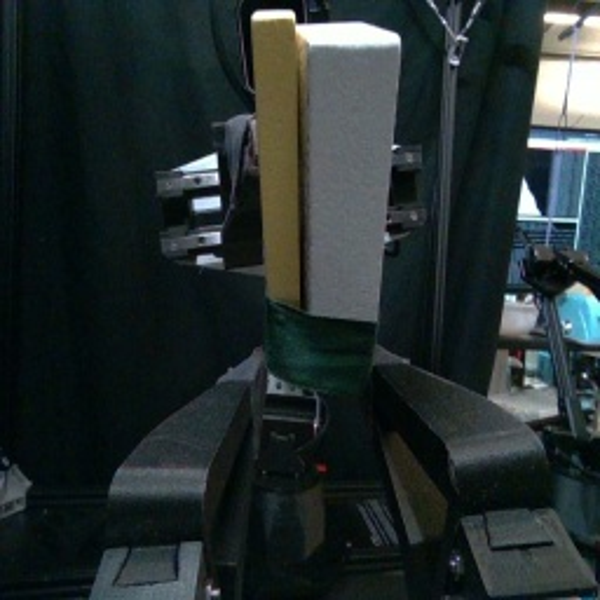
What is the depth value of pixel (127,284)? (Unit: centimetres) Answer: 64.0 centimetres from the camera.
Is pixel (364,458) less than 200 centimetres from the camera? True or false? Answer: true
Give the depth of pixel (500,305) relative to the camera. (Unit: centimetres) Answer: 76.3 centimetres from the camera.
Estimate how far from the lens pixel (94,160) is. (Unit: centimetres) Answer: Roughly 61.4 centimetres.
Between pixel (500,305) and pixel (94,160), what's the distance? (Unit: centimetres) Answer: Looks like 80.0 centimetres.
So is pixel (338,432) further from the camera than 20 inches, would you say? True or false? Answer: true
